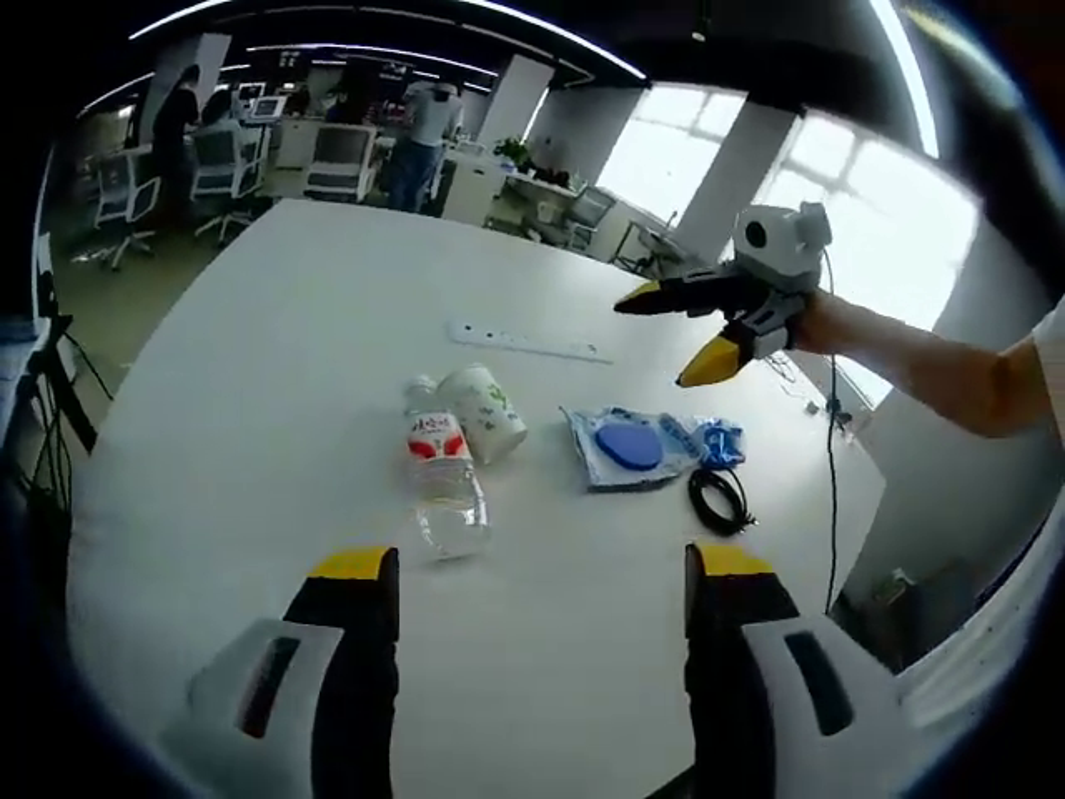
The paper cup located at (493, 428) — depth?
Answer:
31.1 centimeters.
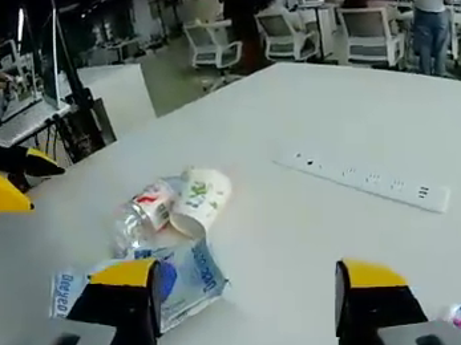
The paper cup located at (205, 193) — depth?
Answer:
35.9 centimeters.
